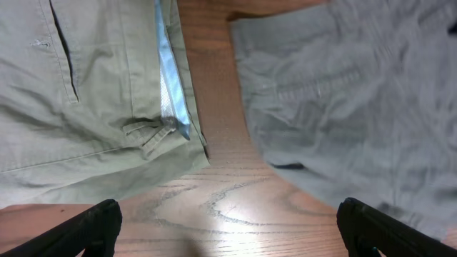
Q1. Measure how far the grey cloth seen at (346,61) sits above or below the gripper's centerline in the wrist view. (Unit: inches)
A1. Up by 0.4 inches.

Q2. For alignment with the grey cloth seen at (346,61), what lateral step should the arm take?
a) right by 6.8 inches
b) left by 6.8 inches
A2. a)

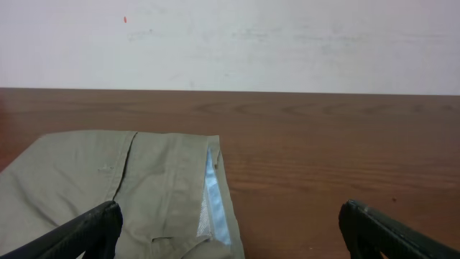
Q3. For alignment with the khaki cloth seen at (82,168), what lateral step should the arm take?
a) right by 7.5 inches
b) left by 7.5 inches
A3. b)

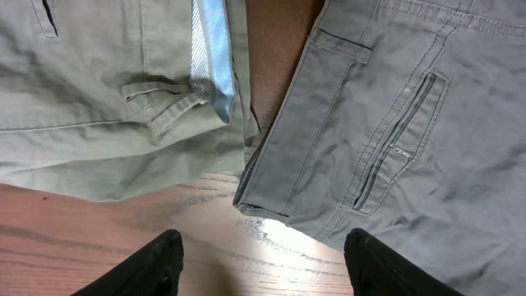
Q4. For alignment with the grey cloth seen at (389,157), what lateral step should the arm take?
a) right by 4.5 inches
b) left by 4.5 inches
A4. a)

